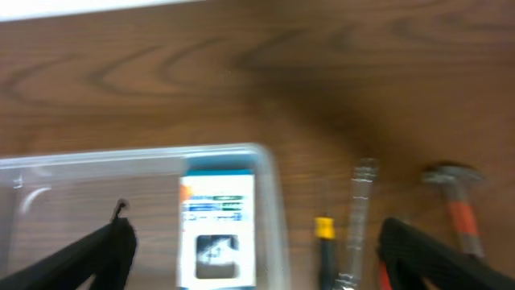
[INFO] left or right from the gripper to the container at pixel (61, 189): Left
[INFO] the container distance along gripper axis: 18.9 cm
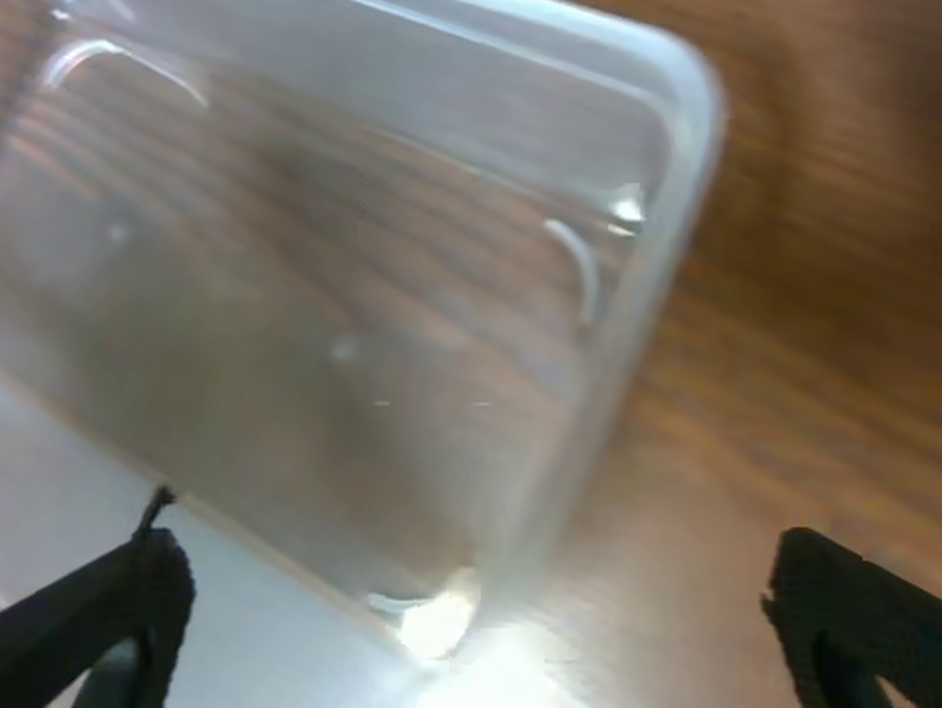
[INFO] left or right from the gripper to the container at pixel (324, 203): Left
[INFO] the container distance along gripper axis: 17.4 cm
